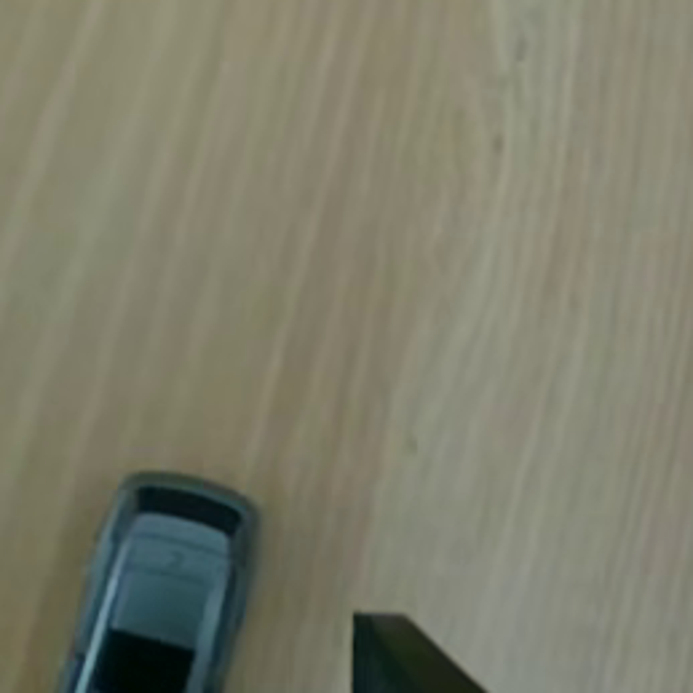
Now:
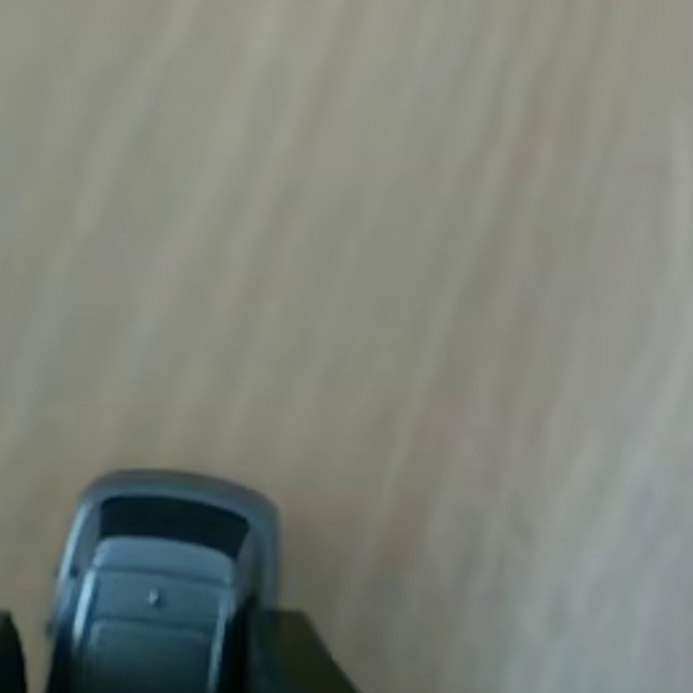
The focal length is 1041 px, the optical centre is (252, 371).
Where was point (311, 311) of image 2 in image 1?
[210, 232]
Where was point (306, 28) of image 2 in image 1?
[191, 24]
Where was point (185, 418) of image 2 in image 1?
[120, 315]
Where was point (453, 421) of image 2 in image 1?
[321, 307]
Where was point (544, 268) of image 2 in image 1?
[381, 193]
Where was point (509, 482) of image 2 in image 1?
[366, 350]
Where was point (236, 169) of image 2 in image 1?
[146, 130]
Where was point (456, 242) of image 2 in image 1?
[314, 177]
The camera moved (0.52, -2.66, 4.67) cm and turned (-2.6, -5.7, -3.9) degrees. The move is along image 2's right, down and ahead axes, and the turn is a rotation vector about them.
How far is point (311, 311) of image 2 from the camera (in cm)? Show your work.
Match in image 1: (210, 232)
Lens distortion: small
With the camera's turn undone = (210, 232) rotated by (2.6, 5.7, 3.9) degrees = (325, 184)
Shift in y = 184 - 311 = -127 px
Pixels from centre = 184 - 371 = -187 px
Depth = (focal length * move down - pixels from centre * move ahead) / shift = (1041 * (-2.66) - (-187) * 4.67) / (-127) = (-2769.06 - (-873.29)) / (-127) = -1895.77 / (-127) = 14.9 cm
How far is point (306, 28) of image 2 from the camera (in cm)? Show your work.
Match in image 1: (191, 24)
Lens distortion: small
With the camera's turn undone = (191, 24) rotated by (2.6, 5.7, 3.9) degrees = (320, -29)
Shift in y = -29 - 28 = -57 px
Pixels from centre = -29 - 371 = -400 px
Depth = (focal length * move down - pixels from centre * move ahead) / shift = (1041 * (-2.66) - (-400) * 4.67) / (-57) = (-2769.06 - (-1868)) / (-57) = -901.06 / (-57) = 15.8 cm
